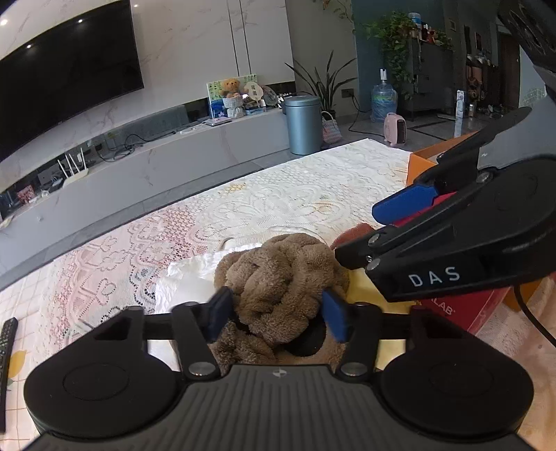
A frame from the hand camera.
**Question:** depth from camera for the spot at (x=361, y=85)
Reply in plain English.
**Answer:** The depth at the spot at (x=361, y=85) is 2.17 m.

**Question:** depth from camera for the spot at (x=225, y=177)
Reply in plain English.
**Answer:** The depth at the spot at (x=225, y=177) is 1.58 m.

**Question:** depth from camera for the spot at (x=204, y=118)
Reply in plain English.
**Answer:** The depth at the spot at (x=204, y=118) is 1.68 m.

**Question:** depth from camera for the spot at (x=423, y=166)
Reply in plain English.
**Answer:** The depth at the spot at (x=423, y=166) is 0.25 m.

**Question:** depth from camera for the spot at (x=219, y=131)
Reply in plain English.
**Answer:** The depth at the spot at (x=219, y=131) is 1.53 m.

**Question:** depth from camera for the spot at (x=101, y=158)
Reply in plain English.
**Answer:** The depth at the spot at (x=101, y=158) is 1.39 m.

